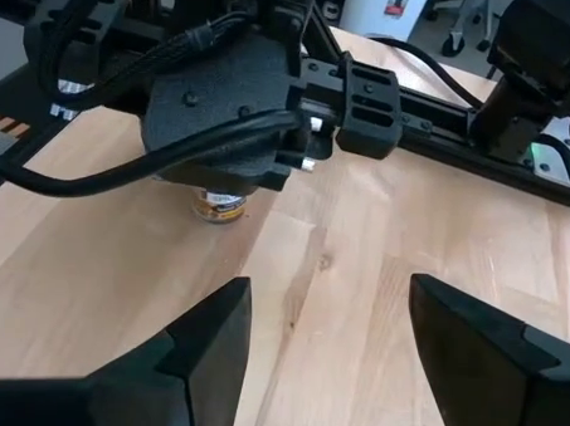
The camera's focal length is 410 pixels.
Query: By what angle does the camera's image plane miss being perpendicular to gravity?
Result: About 40°.
